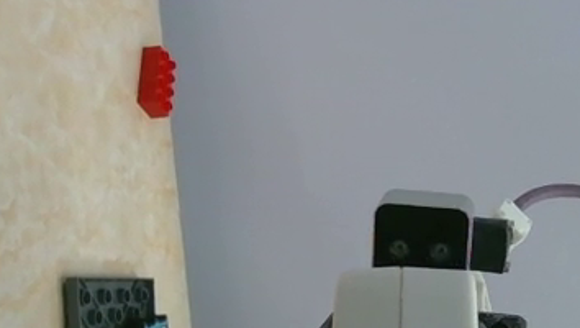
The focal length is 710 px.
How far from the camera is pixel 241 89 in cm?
84.9

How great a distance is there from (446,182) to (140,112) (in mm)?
330

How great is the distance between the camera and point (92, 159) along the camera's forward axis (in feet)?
2.069

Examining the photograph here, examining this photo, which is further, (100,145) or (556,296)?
(556,296)

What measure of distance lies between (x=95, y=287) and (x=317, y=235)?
0.298 m

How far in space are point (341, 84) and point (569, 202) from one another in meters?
0.289

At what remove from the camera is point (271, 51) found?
2.765 ft

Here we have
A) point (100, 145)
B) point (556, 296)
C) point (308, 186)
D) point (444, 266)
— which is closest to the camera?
point (444, 266)

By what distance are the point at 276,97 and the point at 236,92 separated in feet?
0.153

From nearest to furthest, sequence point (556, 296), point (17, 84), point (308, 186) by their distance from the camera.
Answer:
point (17, 84) → point (556, 296) → point (308, 186)

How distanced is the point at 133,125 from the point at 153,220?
0.308 ft

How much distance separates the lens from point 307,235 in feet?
2.695

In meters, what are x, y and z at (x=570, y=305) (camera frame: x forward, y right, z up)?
(0.744, 0.313, -0.157)

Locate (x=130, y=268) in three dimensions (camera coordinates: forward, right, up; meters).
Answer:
(0.668, -0.143, -0.096)

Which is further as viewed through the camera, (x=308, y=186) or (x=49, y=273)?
(x=308, y=186)

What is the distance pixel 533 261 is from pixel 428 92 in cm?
22.3

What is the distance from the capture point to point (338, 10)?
826 millimetres

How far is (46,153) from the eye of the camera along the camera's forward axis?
1.852ft

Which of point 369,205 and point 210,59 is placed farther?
point 210,59

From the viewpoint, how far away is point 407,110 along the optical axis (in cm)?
80.1

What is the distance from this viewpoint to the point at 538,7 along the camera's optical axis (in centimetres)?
77.1

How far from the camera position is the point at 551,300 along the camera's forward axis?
29.53 inches

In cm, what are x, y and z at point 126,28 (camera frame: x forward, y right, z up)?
(72.4, -15.1, 12.6)
